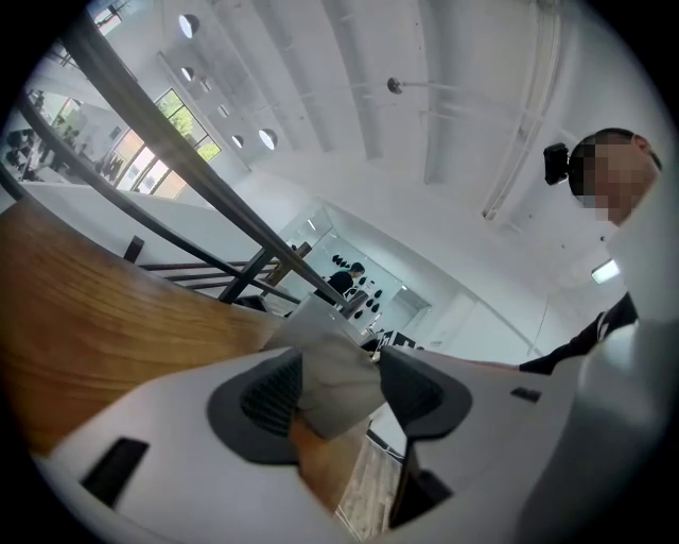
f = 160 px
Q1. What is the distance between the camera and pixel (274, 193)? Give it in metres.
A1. Close to 4.137m.

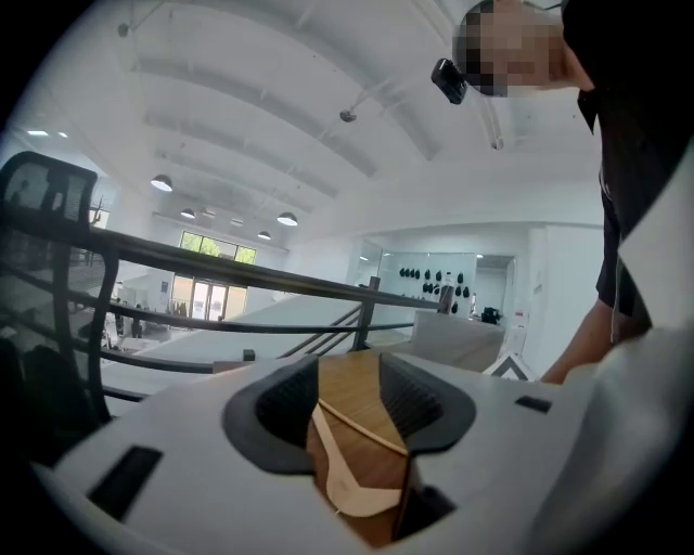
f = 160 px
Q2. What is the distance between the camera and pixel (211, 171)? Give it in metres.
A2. Close to 3.351m.

